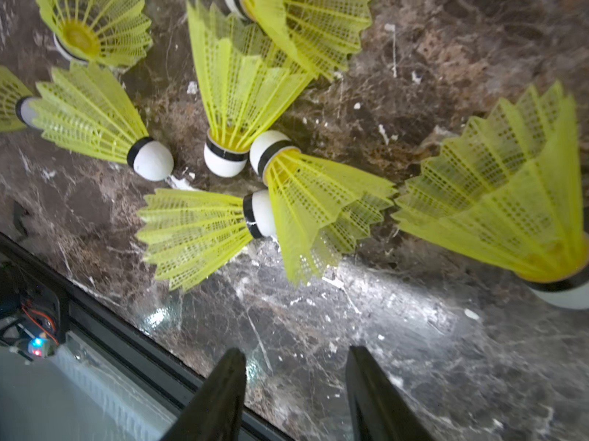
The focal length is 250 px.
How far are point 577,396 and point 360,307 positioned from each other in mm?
105

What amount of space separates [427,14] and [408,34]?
1.1cm

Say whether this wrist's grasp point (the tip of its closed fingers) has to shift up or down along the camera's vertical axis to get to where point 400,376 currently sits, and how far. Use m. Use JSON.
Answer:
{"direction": "down", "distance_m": 0.038}

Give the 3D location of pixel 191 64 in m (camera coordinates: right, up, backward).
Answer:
(-0.073, 0.104, -0.176)

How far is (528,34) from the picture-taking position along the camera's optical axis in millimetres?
104

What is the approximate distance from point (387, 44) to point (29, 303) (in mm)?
456

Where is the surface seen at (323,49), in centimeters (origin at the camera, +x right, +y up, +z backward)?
(1.6, 8.8, -13.5)

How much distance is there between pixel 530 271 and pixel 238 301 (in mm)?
171

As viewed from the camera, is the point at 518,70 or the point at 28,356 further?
the point at 28,356

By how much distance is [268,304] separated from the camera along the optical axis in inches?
7.14

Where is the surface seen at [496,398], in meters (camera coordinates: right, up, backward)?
(0.108, -0.089, -0.131)

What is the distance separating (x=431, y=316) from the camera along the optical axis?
0.452ft

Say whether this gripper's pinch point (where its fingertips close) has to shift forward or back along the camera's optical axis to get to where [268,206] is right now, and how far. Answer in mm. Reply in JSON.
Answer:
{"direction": "forward", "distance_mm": 49}

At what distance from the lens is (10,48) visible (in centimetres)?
26.4

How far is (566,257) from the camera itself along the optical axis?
9.0cm

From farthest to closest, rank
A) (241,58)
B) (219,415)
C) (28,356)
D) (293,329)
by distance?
1. (28,356)
2. (293,329)
3. (241,58)
4. (219,415)

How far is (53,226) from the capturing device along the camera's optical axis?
28.6cm

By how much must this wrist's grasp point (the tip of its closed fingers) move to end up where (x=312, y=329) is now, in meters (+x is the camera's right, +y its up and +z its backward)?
(0.011, -0.020, -0.075)

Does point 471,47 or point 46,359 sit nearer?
point 471,47

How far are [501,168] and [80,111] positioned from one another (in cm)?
24.3

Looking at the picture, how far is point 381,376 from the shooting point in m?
0.077

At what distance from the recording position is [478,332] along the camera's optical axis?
130 mm

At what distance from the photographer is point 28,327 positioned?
1.049 ft

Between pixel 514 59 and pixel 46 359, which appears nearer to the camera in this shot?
pixel 514 59

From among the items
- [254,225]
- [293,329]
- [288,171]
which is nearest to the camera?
[288,171]

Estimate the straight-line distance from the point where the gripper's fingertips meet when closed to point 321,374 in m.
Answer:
0.094

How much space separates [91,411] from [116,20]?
0.401 metres
